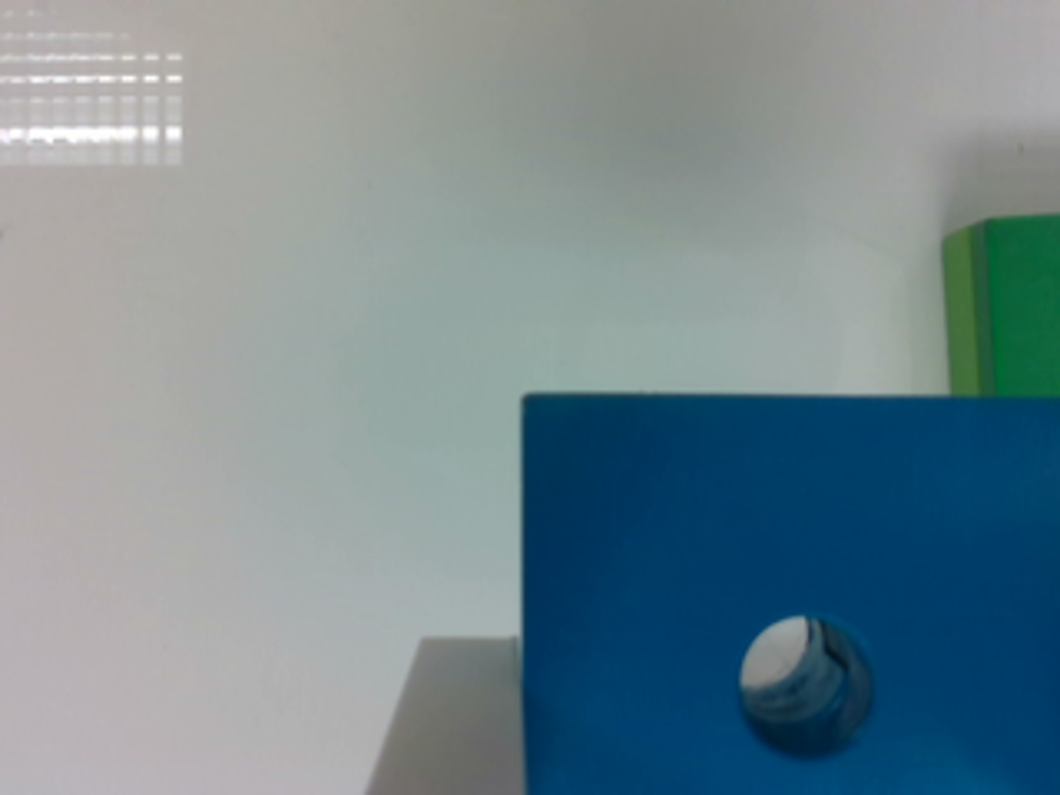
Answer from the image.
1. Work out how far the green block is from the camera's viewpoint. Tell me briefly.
244 millimeters from the camera.
